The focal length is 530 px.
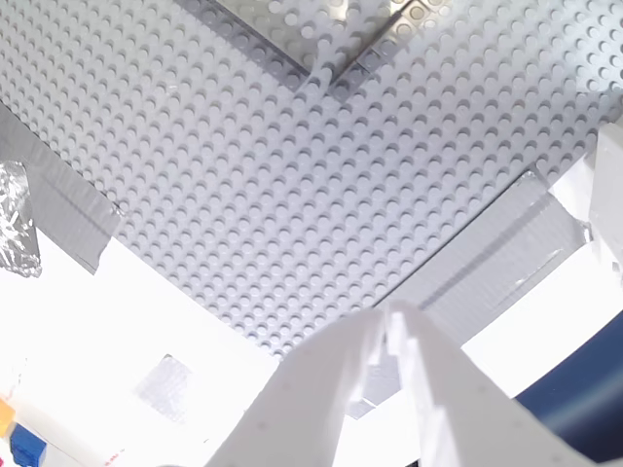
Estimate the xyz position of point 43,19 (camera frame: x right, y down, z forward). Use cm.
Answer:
(-11.8, -7.9, 17.5)

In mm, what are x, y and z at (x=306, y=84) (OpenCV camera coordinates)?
(-8, -43, 178)

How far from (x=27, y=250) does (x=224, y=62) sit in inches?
5.99

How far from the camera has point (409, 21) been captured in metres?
0.167

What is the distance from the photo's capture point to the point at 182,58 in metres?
0.177

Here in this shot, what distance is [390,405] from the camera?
0.255 m

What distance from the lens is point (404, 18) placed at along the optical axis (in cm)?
16.9

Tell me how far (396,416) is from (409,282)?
94 mm

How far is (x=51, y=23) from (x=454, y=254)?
192 millimetres

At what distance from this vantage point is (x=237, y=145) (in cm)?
18.9

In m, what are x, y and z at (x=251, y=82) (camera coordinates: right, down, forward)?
(-0.027, -0.045, 0.179)

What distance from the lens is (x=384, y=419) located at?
0.869 feet

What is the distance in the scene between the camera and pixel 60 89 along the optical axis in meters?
0.187

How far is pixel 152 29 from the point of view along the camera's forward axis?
17.4 cm

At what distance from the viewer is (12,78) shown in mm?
188
